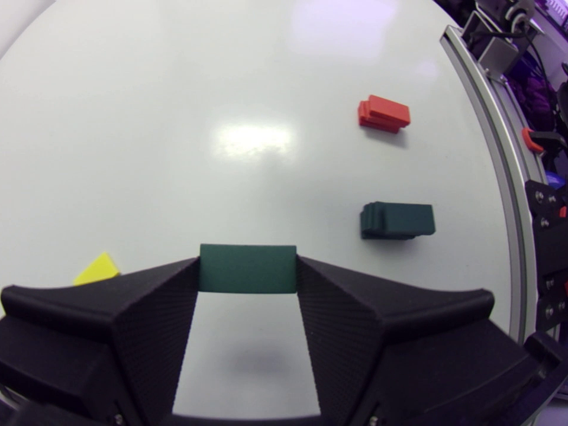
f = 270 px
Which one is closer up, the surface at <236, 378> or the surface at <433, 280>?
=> surface at <236, 378>
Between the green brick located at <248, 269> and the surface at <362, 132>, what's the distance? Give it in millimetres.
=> 168
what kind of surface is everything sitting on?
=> it's a smooth, glossy white tabletop.
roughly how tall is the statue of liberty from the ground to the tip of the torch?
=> it's about 93 meters tall, including the pedestal.
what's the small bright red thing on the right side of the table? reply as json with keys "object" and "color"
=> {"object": "block", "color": "red"}
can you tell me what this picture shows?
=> a black two-fingered gripper holds a dark green block over a shiny white table, with a few other colored blocks lying around.
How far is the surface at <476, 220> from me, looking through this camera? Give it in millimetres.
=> 223
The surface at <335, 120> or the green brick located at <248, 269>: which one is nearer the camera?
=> green brick located at <248, 269>
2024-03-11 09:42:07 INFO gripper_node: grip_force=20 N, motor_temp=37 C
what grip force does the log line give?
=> 20 n
